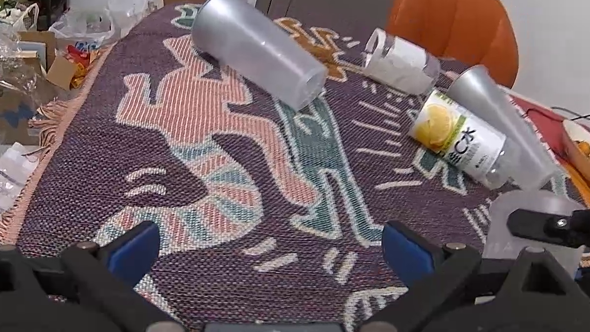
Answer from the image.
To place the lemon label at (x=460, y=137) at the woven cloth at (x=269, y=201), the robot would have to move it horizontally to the left in the image.
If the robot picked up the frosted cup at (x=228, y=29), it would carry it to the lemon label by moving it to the right in the frame.
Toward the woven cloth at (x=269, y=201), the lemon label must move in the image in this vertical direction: down.
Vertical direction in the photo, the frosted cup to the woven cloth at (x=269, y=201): down.
